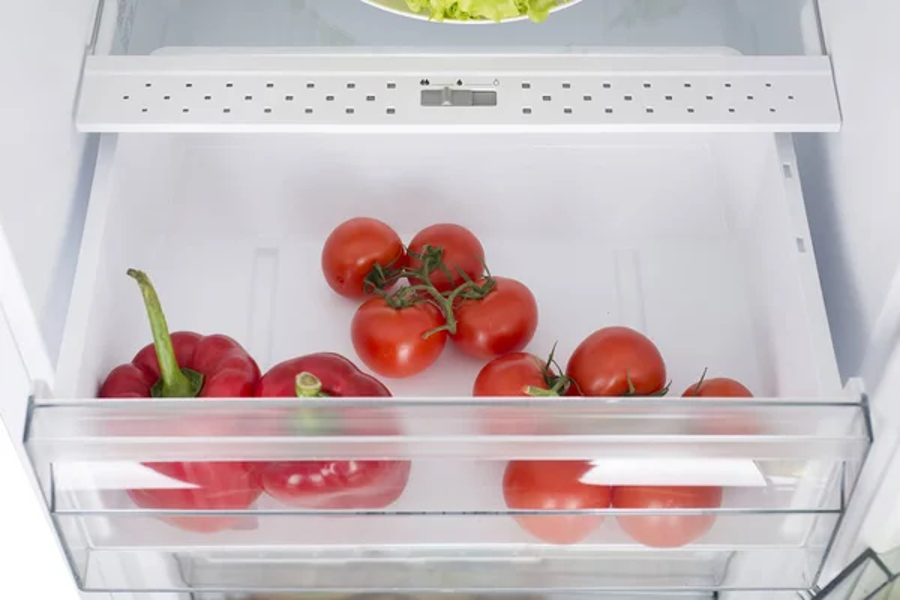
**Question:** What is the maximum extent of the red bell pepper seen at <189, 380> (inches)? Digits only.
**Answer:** 6

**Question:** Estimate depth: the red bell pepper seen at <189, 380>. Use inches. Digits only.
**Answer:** 38

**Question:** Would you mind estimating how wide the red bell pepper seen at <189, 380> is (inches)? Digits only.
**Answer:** 3

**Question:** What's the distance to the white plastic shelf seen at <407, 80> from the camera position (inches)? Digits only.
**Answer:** 38

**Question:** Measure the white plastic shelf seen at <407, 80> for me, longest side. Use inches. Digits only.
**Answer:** 17

